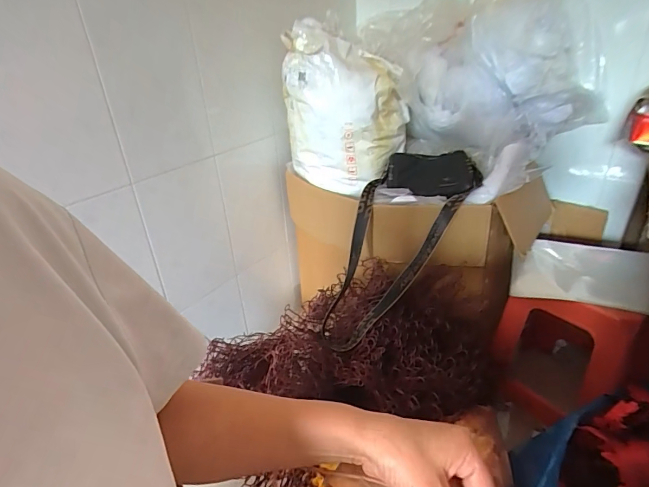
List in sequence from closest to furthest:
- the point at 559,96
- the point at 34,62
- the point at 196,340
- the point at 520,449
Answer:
1. the point at 196,340
2. the point at 34,62
3. the point at 520,449
4. the point at 559,96

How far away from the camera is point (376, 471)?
1.025 ft

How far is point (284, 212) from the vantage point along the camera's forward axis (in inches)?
55.02

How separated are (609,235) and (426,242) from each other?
2.451 feet

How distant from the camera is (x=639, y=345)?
0.89 meters

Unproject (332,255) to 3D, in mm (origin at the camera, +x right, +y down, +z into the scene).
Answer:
(25, 39, 1324)

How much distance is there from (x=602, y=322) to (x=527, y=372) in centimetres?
74.4

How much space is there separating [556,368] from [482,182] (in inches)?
35.33

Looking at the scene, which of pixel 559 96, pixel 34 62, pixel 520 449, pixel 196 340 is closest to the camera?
pixel 196 340

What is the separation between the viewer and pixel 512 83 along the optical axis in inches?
42.41

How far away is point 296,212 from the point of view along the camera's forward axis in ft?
4.51

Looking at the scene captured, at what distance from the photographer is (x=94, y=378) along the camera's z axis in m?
0.21

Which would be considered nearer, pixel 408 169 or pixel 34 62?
pixel 34 62

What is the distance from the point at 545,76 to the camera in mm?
1054

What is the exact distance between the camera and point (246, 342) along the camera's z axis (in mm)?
1197

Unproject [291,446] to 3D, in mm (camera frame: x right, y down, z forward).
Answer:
(-28, 171, 337)

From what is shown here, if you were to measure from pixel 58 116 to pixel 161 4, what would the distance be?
13.76 inches

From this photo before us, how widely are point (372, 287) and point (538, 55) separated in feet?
2.37

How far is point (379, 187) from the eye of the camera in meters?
1.10

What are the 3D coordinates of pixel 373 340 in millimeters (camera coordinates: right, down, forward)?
(125, 248, 1022)

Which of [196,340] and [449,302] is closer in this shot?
[196,340]

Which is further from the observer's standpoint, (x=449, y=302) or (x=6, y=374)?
(x=449, y=302)

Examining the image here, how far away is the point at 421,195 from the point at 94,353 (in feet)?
2.95
